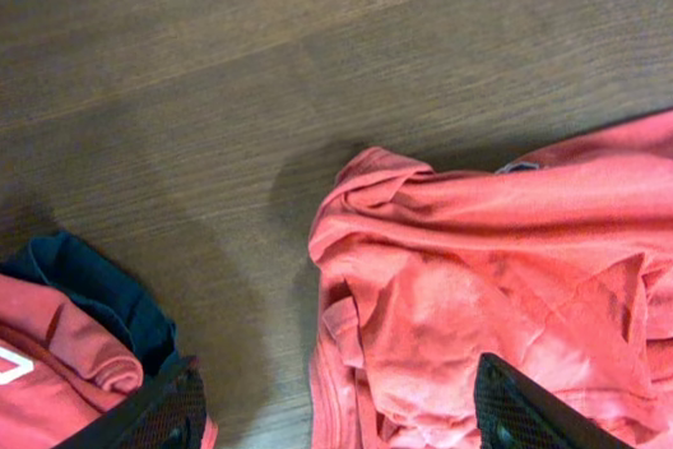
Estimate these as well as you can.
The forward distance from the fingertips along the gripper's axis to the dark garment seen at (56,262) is 16.4 centimeters.
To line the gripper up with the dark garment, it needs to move 19.0 centimeters left.
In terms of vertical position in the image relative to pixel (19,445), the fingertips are further up.
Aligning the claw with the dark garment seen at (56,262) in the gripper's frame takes 19.0 centimeters left and 6.7 centimeters down.
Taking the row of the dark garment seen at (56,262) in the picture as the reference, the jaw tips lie below it.
